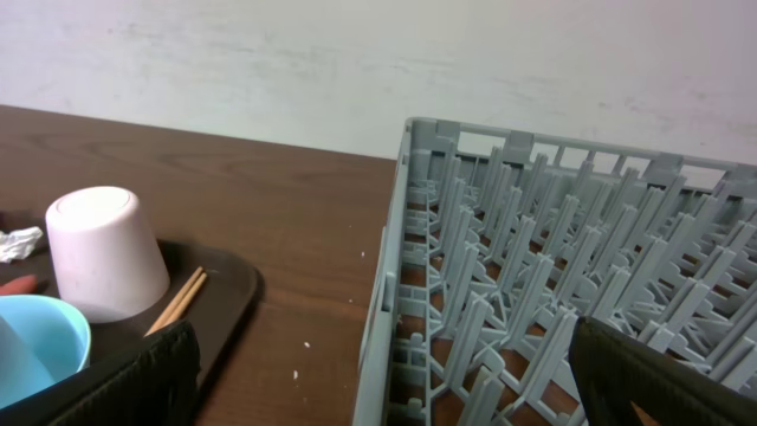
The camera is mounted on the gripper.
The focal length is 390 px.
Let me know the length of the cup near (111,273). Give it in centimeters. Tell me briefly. Around 10.0 cm long.
